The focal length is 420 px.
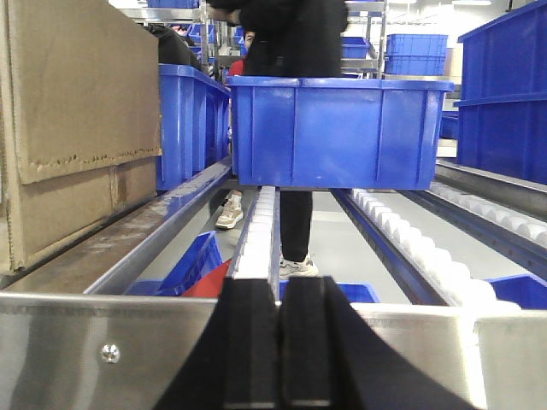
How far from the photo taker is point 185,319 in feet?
0.668

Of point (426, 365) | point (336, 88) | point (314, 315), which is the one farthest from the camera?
point (336, 88)

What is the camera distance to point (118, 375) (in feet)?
0.653

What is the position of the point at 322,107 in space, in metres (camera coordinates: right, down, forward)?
(0.077, -0.131, 0.663)

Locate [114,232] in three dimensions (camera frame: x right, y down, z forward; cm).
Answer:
(-13.1, 3.5, 35.1)

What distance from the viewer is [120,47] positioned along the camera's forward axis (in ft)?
1.335

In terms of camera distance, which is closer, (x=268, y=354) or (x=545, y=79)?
(x=268, y=354)

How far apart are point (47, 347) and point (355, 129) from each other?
21.64 inches

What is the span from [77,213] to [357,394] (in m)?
0.320

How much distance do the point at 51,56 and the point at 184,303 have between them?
0.652ft

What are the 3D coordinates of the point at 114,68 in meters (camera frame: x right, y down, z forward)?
(-0.147, -0.114, 0.396)

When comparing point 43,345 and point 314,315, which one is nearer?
point 314,315

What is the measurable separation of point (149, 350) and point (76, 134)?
199mm

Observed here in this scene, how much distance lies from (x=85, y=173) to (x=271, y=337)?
312 millimetres

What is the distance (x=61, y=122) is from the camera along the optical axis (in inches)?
11.95

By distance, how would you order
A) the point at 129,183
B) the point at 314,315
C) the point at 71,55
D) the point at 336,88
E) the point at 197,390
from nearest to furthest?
the point at 197,390
the point at 314,315
the point at 71,55
the point at 129,183
the point at 336,88

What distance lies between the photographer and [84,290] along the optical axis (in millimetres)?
240

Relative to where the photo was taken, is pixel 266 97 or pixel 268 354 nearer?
pixel 268 354

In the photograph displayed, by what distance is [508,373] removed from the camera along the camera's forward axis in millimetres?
199

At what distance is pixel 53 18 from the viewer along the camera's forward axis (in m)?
0.287

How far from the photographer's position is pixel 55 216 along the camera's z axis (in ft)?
0.998

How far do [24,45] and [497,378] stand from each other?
31.6cm

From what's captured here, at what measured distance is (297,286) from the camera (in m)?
0.105
